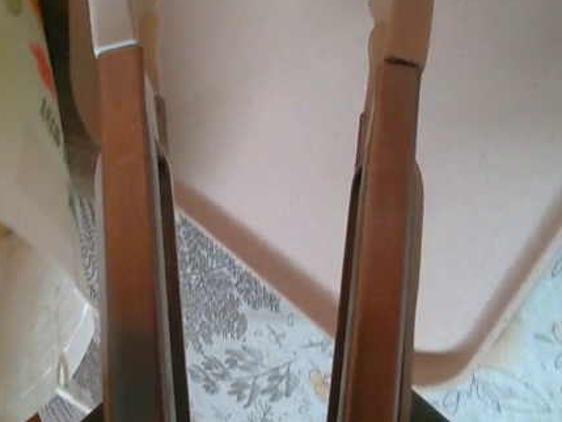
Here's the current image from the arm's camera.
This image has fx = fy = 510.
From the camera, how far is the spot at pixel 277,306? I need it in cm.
I'd say 25.0 cm.
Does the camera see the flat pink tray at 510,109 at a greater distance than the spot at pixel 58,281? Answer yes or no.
No.
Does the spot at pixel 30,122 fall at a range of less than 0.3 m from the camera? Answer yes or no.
Yes.
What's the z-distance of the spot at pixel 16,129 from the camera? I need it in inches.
Estimated at 7.1 in.
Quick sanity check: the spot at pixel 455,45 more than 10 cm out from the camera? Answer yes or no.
Yes.
